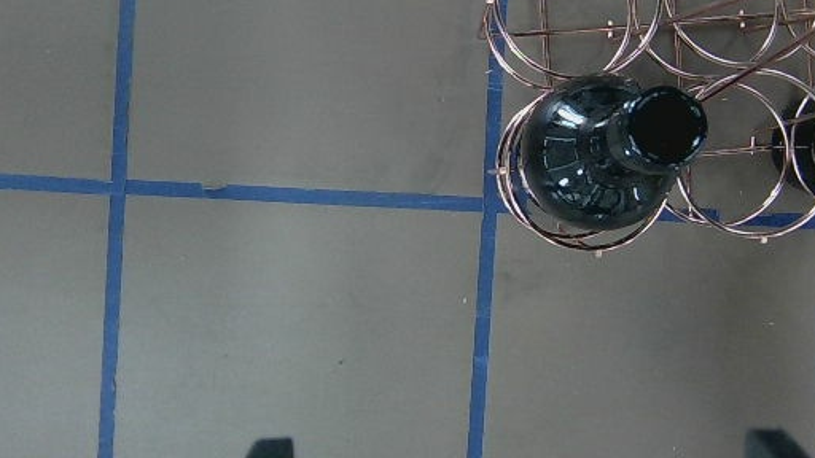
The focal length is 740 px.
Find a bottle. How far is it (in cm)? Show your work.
Pixel: (613, 182)
Endpoints: (540, 102), (669, 188)
Size in the image = sqrt((669 - 540)^2 + (188 - 102)^2) = 155 px
True size: about 6.9 cm
Depth = focal length * true size / size in the image = 740 * 6.9 / 155 = 32.9 cm
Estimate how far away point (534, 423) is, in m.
0.49
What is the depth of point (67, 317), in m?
0.48
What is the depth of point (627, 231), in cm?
48.5
